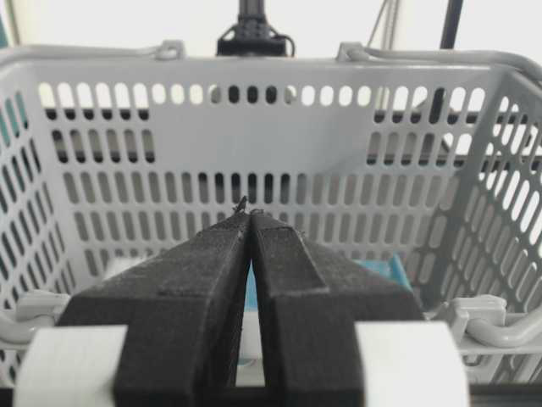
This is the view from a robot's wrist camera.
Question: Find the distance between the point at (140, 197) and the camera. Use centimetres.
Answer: about 54.9 cm

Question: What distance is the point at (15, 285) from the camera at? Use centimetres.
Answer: about 43.6 cm

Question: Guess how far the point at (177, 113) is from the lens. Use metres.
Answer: about 0.492 m

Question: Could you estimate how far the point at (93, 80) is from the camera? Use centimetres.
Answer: about 47.0 cm

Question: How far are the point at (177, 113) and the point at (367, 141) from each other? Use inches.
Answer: about 7.1 in

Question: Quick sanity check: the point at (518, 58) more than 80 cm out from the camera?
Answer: nope

